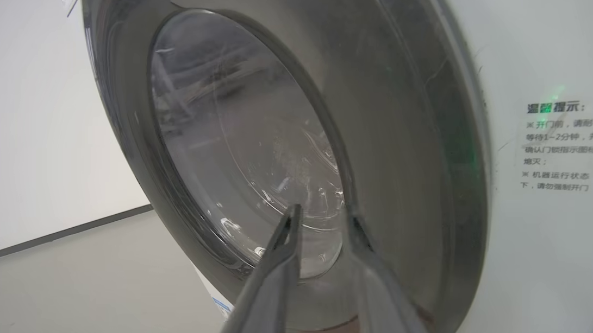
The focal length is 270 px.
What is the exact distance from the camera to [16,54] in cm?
113.5

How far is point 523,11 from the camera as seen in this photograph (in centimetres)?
11.5

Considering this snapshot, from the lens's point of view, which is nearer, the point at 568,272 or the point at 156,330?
the point at 568,272

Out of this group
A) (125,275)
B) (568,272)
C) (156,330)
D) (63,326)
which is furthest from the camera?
(125,275)

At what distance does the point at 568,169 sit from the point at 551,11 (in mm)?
75

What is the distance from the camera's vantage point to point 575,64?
0.109 meters

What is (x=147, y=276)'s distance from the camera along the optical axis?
3.600 feet

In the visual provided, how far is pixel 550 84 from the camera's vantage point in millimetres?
117

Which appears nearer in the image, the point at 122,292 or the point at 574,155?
the point at 574,155

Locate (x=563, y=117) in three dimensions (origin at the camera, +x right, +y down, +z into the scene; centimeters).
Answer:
(12.8, -2.4, 11.8)

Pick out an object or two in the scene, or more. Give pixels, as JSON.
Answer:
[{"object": "dark skirting strip", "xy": [59, 234]}, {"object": "plain white wall", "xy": [32, 126]}]

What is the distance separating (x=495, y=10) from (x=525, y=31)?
0.055ft

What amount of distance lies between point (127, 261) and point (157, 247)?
135 millimetres

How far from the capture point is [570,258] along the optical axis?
136mm

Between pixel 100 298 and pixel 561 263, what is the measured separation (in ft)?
4.483

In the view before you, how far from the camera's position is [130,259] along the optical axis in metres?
1.253

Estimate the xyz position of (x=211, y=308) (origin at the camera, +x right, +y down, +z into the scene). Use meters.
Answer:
(-0.268, 0.443, 0.806)

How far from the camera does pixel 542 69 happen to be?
117 millimetres
